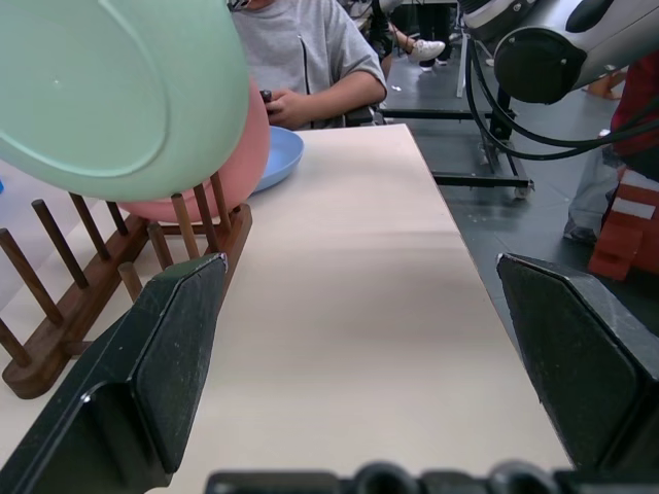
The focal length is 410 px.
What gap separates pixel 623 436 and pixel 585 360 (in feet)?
0.040

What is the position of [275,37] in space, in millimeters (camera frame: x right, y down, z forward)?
(-127, -507, 965)

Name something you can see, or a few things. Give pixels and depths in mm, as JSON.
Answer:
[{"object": "person", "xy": [300, 56], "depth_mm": 980}]

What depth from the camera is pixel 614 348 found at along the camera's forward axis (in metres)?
0.064

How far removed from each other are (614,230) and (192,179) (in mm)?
1321

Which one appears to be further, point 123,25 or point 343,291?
point 343,291

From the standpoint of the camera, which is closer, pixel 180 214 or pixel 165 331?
pixel 165 331

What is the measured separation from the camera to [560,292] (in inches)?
3.04

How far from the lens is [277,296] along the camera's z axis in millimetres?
323

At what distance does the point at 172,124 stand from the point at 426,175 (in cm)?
32.9

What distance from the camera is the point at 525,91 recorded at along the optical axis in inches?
12.29

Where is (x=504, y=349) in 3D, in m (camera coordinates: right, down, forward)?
(0.116, 0.066, 0.267)

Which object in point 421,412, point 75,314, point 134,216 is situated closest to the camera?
point 421,412

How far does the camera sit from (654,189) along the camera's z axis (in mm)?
1095

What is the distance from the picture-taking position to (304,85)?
100.5 cm

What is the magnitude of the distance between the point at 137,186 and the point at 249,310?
0.120 metres

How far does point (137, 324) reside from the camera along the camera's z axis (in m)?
0.067

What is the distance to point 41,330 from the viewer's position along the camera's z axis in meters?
0.290
